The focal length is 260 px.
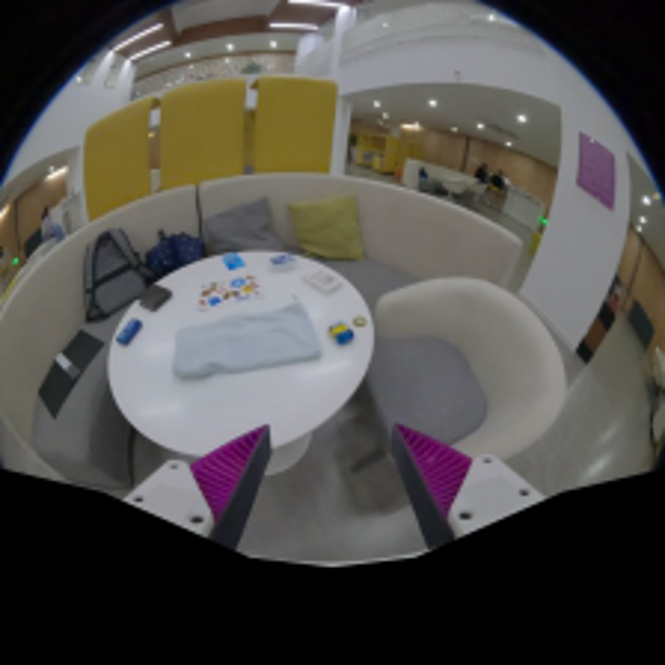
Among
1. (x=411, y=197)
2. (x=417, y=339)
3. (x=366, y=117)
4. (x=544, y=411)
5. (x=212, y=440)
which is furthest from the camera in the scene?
(x=366, y=117)

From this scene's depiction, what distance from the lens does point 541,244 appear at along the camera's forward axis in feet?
6.93

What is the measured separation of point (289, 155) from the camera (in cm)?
143.1

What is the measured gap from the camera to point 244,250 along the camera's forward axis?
134.7 cm

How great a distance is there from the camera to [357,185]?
139.4cm

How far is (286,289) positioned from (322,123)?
138.8 centimetres

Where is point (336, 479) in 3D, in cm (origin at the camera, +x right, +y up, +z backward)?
(1.9, -68.0, -105.8)

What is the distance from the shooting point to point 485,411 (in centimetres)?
81.1

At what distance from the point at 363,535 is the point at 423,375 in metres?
0.75

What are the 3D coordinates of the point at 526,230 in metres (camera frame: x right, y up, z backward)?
(5.890, 3.079, -5.725)

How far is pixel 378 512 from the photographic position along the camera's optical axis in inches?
37.12

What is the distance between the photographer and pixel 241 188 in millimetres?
1352

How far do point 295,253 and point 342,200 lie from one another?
44.1 centimetres

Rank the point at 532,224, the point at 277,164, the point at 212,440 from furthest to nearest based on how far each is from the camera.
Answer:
the point at 532,224
the point at 277,164
the point at 212,440

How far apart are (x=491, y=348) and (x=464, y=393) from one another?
20.1cm

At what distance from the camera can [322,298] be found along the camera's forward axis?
0.81 metres

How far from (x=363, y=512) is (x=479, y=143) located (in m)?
10.43

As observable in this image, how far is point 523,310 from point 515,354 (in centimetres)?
17.6

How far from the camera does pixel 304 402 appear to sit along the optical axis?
538 mm

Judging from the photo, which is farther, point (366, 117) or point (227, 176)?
point (366, 117)

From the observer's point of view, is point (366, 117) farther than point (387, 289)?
Yes

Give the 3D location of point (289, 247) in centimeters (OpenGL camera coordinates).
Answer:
(-27.7, 53.5, -159.0)

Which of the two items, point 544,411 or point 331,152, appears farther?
point 331,152
